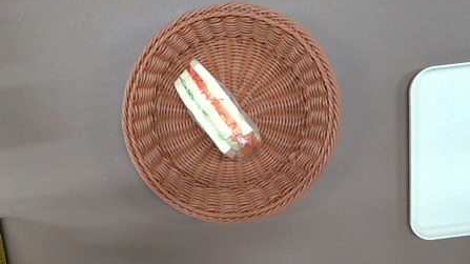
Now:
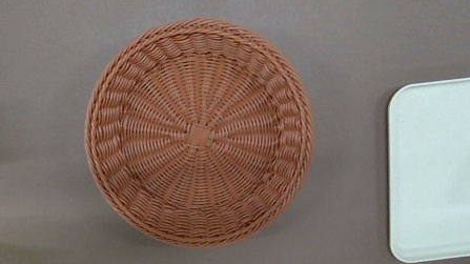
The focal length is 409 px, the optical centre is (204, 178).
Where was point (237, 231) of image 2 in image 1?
[265, 207]
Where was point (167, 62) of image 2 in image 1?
[199, 45]
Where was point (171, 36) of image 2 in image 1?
[206, 19]
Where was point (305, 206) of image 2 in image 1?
[329, 185]
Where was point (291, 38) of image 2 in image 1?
[317, 22]
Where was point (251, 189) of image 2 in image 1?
[278, 168]
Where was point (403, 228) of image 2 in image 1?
[422, 206]
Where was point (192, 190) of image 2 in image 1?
[222, 169]
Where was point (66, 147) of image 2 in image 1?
[101, 128]
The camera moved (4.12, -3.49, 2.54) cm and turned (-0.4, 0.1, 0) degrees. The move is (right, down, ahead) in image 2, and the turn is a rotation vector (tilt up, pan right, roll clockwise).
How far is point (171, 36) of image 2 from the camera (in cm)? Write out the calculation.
In image 1: (206, 19)
Lens distortion: small
With the camera's turn undone = (206, 19) rotated by (0.4, -0.1, 0) degrees = (205, 16)
Disparity in x = 205 − 171 = 34 px
Pixels from centre = 205 − 204 = 1 px
Depth = (focal length × move right − pixels from centre × move ahead) / disparity = (409 × 4.12 − 1 × 2.54) / 34 = (1685.08 − 2.54) / 34 = 1682.54 / 34 = 49.5 cm
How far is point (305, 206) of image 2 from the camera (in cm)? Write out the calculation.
In image 1: (329, 185)
Lens distortion: small
With the camera's turn undone = (329, 185) rotated by (0.4, -0.1, 0) degrees = (328, 182)
Disparity in y = 182 − 206 = -24 px
Pixels from centre = 182 − 178 = 4 px
Depth = (focal length × move down − pixels from centre × move ahead) / disparity = (409 × (-3.49) − 4 × 2.54) / (-24) = (-1427.41 − 10.16) / (-24) = -1437.57 / (-24) = 59.9 cm
